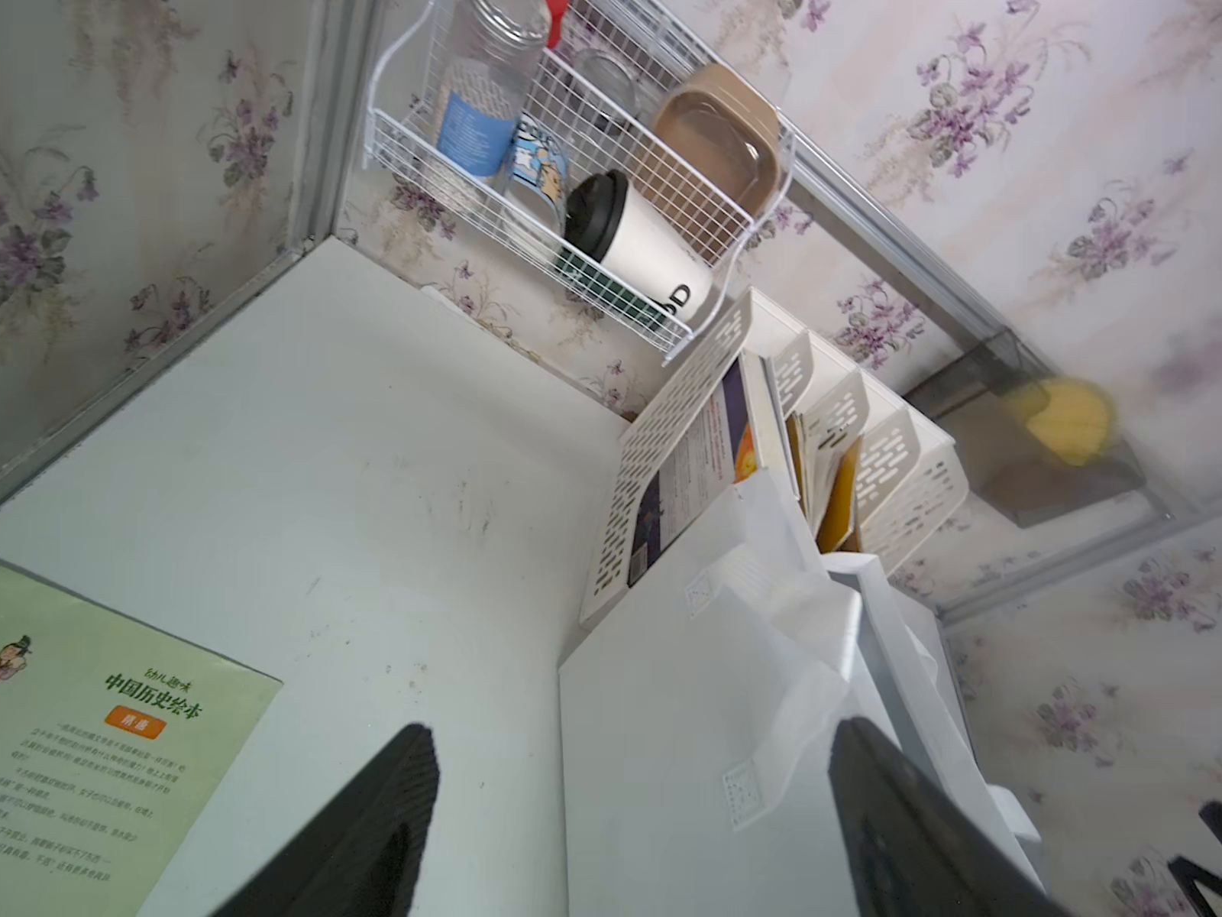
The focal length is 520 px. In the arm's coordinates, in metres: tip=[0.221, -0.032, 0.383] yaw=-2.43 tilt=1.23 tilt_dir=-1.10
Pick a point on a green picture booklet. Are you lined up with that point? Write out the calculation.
Green picture booklet: pixel (85, 724)
Spot straight below the gripper: (315, 856)
Offset right in the picture: about -0.146 m
Offset up in the picture: about 0.056 m
Picture right, in the arm's axes = (cos(yaw), sin(yaw)) = (cos(-2.43), sin(-2.43)) = (-0.757, -0.653)
Picture up, in the arm's axes = (-sin(yaw), cos(yaw)) = (0.653, -0.757)
Move = offset right * picture right + offset up * picture up = -0.146 * (-0.757, -0.653) + 0.056 * (0.653, -0.757) = (0.147, 0.053) m
Target = tip + move = (0.221, -0.032) + (0.147, 0.053) = (0.368, 0.021) m
Length of the move = sqrt(0.147^2 + 0.053^2) = 0.156 m
Lined up (within 0.02 m)? 0.156 >= 0.02, so no
